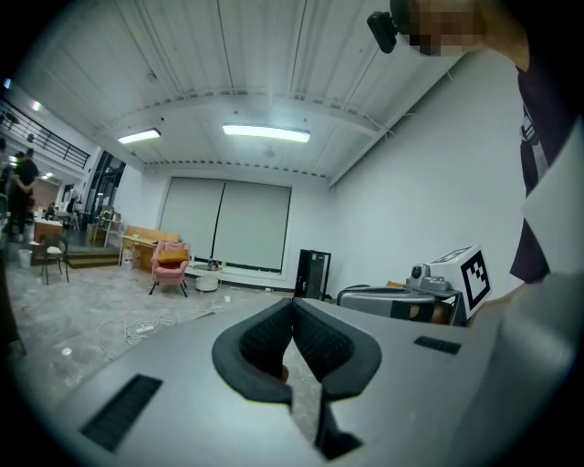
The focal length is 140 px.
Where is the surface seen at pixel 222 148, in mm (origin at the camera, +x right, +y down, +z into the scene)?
(-1505, -1822, 2602)

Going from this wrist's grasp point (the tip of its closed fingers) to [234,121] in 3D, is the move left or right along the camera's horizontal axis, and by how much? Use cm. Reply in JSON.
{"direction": "left", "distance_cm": 93.2}

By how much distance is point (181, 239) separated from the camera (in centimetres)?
320.8

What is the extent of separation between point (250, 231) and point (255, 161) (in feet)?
5.772

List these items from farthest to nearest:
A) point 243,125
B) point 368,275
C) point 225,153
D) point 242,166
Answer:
point 242,166, point 225,153, point 368,275, point 243,125

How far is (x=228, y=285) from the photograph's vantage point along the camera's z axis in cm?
302.3

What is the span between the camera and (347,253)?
2544 mm

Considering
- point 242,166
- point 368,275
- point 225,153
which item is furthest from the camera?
point 242,166

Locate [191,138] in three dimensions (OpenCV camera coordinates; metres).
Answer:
(-2.064, -1.926, 2.180)

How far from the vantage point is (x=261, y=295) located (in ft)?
9.319

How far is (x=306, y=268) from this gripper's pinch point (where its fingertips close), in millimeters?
2759

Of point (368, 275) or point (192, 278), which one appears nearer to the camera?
point (368, 275)

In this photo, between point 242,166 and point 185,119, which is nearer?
point 185,119

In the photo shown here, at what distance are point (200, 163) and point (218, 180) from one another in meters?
0.698

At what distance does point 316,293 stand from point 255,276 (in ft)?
5.046

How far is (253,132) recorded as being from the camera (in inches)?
66.25

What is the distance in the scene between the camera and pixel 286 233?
341.8 centimetres

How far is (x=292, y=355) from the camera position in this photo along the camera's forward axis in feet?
3.815

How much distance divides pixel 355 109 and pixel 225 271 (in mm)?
4066

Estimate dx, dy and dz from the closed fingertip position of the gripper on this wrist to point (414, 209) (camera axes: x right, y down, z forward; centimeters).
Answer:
(134.7, -28.2, 108.0)

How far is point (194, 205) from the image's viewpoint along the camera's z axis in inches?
132.65

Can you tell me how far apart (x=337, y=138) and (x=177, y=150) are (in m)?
3.648

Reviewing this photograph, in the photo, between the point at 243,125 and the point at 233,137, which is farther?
the point at 233,137

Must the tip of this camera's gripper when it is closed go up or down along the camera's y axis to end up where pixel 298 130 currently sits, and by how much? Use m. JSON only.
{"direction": "up", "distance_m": 1.414}

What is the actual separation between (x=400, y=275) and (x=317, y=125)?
7.873 ft

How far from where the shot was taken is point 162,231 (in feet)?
10.258

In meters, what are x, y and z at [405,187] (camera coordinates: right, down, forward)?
(1.385, -0.516, 1.330)
